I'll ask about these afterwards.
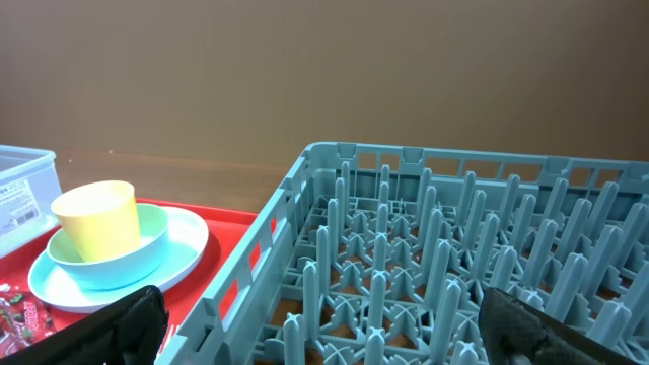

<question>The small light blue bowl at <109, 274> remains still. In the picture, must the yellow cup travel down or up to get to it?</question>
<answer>down</answer>
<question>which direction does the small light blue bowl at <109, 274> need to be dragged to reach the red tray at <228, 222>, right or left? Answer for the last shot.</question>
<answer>right</answer>
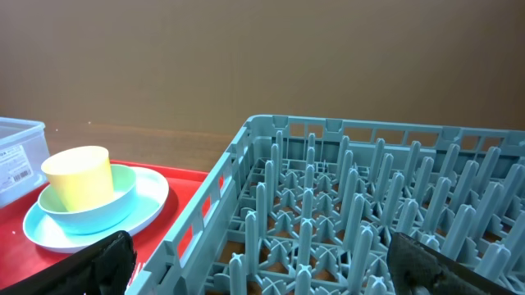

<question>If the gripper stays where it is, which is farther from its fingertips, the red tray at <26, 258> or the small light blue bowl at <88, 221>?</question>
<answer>the red tray</answer>
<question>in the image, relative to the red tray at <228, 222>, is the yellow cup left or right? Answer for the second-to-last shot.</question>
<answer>left</answer>
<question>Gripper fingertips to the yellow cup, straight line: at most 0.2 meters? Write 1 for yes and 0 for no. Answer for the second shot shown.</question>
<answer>0</answer>
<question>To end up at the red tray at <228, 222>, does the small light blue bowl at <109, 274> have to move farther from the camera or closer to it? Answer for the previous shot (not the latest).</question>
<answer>farther</answer>
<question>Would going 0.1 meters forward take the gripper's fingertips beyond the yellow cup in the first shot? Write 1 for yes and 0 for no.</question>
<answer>0</answer>
